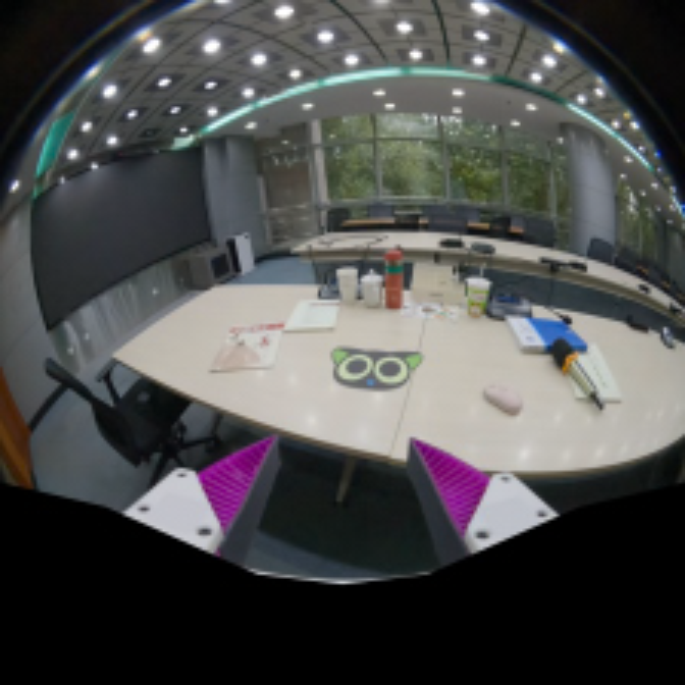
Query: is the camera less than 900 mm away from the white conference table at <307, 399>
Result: yes
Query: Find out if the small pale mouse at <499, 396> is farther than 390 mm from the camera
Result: yes
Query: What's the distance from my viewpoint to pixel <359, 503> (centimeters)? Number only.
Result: 107.0
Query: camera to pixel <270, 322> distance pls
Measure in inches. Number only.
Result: 39.4
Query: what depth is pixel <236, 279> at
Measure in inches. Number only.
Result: 168.4
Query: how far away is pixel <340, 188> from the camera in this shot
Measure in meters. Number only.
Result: 4.937
